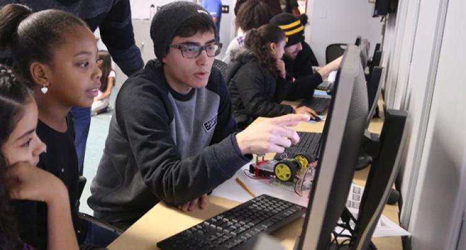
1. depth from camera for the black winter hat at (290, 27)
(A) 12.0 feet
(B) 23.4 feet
(A)
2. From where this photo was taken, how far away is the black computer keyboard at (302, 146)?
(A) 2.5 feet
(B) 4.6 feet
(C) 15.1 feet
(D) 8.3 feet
(D)
